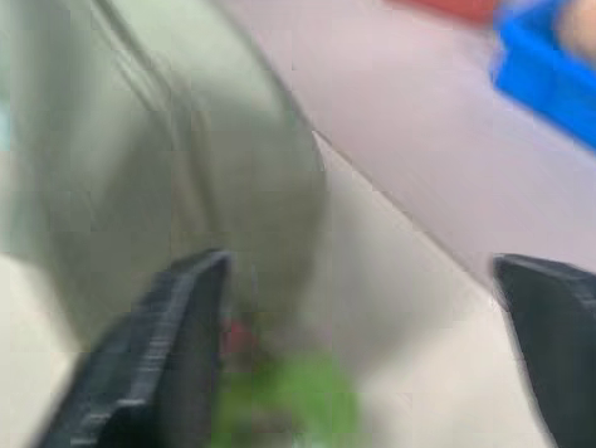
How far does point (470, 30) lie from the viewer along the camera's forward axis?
1.567 feet

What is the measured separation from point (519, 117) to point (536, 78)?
0.111 feet

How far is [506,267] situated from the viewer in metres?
0.101

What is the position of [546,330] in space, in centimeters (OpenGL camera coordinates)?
(4.1, -1.8, -8.1)

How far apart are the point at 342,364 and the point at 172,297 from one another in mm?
192

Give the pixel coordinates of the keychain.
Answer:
(283,414)

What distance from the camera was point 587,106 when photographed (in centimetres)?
36.2

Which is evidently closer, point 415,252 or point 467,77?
point 415,252

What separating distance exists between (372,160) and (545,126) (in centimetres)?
16.1

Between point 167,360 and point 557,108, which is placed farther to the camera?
point 557,108

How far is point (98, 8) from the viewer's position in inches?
5.77

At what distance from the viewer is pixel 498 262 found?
0.104 meters

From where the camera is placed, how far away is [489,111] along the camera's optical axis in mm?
402

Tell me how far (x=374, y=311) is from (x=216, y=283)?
0.195 meters

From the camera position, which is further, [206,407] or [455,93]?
[455,93]

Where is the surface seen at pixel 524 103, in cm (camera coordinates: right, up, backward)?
(19.0, 10.0, -40.3)

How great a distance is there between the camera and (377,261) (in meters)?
0.298

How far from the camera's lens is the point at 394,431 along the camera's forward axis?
9.26 inches
